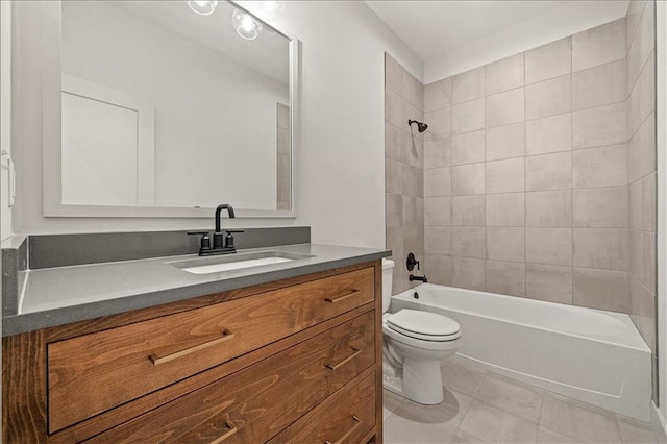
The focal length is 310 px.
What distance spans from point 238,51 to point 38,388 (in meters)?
1.47

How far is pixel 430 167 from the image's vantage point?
121 inches

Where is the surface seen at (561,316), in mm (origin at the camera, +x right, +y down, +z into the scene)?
(1706, 707, 2297)

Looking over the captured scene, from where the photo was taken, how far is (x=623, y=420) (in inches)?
64.9

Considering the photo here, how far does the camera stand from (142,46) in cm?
115

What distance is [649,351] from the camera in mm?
1632

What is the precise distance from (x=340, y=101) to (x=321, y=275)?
1381mm

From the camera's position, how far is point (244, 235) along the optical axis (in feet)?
4.68

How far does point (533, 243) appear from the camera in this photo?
2521 mm

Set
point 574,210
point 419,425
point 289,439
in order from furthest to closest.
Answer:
point 574,210, point 419,425, point 289,439

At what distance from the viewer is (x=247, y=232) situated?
1438mm

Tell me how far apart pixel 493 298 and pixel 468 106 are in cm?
175

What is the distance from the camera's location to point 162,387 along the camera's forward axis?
63cm

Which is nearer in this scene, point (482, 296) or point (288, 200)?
point (288, 200)

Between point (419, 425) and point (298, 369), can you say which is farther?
point (419, 425)

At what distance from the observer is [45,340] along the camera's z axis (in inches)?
19.5

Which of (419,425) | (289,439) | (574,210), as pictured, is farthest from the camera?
(574,210)

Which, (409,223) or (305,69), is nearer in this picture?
(305,69)

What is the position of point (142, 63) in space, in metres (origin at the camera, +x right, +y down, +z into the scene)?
(-0.72, -0.59, 1.15)

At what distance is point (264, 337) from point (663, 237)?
1879 mm

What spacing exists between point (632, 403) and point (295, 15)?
111 inches

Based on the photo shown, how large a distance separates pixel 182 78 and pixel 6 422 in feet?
3.97

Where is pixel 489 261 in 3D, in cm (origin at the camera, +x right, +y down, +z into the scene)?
(139, 35, 274)
